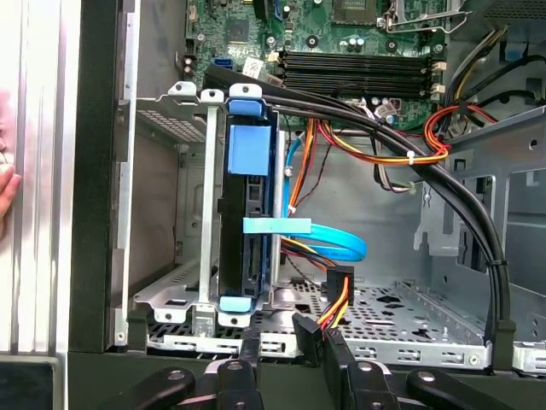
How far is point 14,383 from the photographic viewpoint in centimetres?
33.7

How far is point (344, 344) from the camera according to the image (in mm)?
134

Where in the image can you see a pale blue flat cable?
(333,242)

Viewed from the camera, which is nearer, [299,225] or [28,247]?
[299,225]

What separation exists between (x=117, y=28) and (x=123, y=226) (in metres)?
0.099

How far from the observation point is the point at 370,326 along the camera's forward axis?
8.68 inches

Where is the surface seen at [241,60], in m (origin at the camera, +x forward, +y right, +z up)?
(0.319, -0.030, 0.141)

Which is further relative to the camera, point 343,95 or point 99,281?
point 343,95

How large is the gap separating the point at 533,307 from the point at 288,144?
0.652 ft

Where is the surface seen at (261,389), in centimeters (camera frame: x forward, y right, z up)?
(16.7, -0.6, -9.0)

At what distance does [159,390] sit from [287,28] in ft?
1.037

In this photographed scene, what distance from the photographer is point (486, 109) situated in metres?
0.325

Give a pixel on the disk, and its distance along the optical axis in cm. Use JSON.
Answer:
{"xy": [249, 157], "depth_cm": 18.1}

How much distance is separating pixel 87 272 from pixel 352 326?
0.526ft

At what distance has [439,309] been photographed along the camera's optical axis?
233mm

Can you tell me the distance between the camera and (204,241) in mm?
186

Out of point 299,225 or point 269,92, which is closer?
point 299,225

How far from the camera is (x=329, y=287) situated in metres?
0.196

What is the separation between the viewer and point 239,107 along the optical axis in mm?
176
